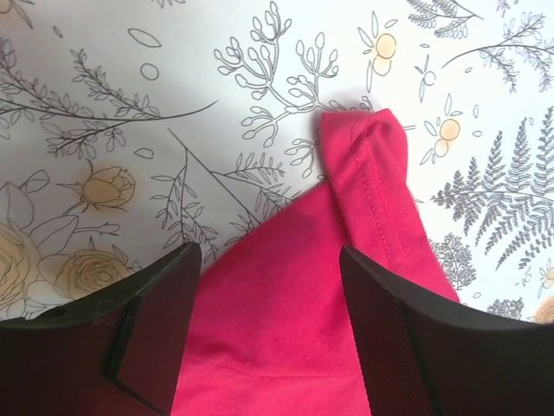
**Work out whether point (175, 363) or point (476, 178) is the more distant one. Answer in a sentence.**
Of point (175, 363) and point (476, 178), the one sitting further away is point (476, 178).

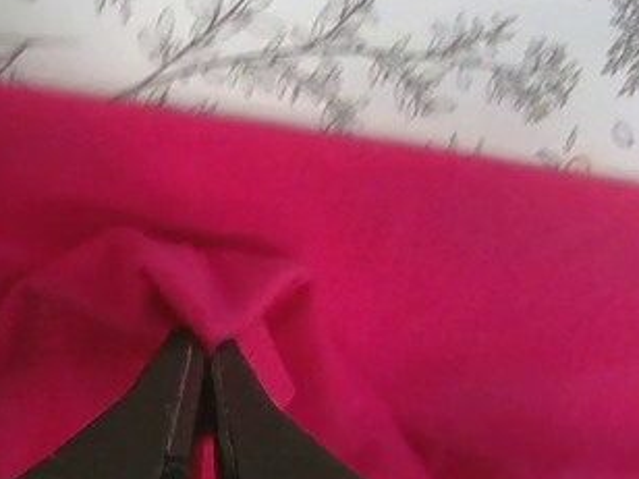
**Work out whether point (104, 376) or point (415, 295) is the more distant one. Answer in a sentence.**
Of point (104, 376) and point (415, 295), the one sitting further away is point (415, 295).

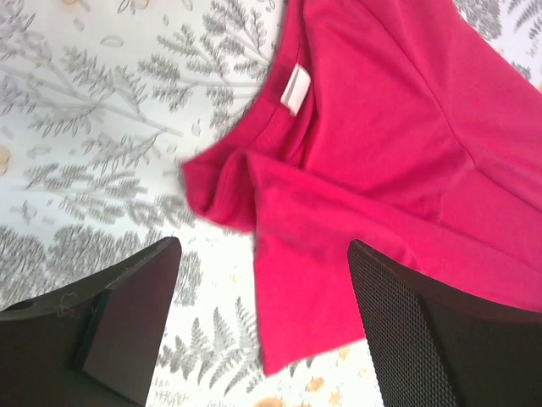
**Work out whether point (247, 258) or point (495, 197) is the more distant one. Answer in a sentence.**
Of point (247, 258) and point (495, 197), the one sitting further away is point (495, 197).

